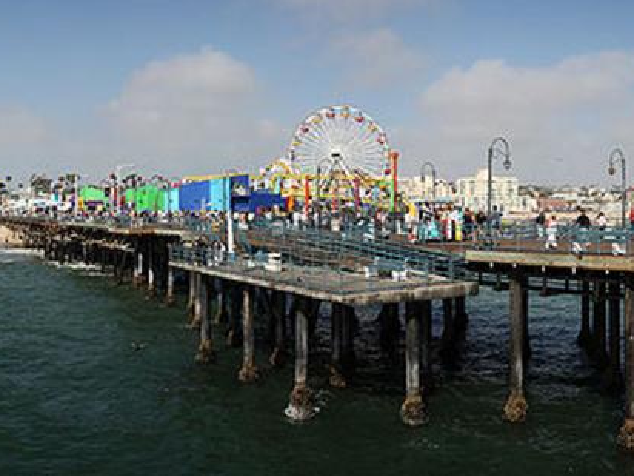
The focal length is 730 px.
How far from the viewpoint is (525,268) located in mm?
19302

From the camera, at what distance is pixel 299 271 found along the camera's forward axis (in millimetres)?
23527

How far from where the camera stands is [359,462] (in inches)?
659

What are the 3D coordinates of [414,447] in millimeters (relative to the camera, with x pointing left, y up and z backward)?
(-2327, -4989, -17575)

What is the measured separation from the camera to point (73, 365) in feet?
87.6

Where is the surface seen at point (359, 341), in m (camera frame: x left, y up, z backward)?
(-1.75, -4.27, -30.50)

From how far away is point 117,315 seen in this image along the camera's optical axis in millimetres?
37139

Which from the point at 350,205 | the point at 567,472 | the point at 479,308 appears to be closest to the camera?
the point at 567,472

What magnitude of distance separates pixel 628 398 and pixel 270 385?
1040 centimetres

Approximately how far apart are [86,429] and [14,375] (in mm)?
7427

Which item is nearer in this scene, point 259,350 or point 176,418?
point 176,418

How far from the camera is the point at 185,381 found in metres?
23.9

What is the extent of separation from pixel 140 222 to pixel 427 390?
3150 centimetres

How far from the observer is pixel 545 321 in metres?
35.8

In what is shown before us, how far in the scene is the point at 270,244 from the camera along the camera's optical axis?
29.6 m

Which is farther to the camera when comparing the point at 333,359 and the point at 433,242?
the point at 433,242

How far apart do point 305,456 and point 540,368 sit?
11.5m

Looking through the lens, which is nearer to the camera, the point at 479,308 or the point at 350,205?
the point at 479,308

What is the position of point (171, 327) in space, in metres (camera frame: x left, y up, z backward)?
(6.64, -4.07, -33.35)

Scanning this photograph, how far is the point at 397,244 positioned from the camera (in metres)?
26.0

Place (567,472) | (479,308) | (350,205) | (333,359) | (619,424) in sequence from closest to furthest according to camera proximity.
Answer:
(567,472) < (619,424) < (333,359) < (479,308) < (350,205)

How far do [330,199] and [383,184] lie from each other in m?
4.74

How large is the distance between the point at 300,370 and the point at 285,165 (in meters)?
43.4
